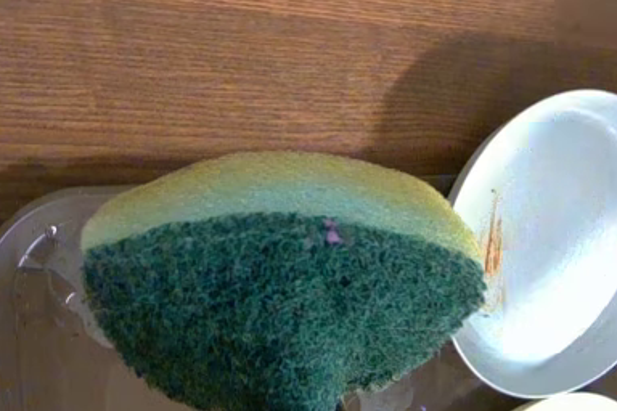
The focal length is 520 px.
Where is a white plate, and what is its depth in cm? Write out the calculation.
Location: (566, 193)
Endpoints: (563, 94), (572, 389)
Size in the image = √((572 - 563)² + (389 - 94)²) = 295 px
Physical size ≈ 18.6 cm
Distance from the camera = focal length · physical size / size in the image = 520 · 18.6 / 295 = 32.8 cm
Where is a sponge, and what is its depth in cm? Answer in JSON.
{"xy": [285, 273], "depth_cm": 7.0}
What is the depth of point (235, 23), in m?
0.272
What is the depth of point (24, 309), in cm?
24.4
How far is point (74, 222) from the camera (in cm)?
24.8
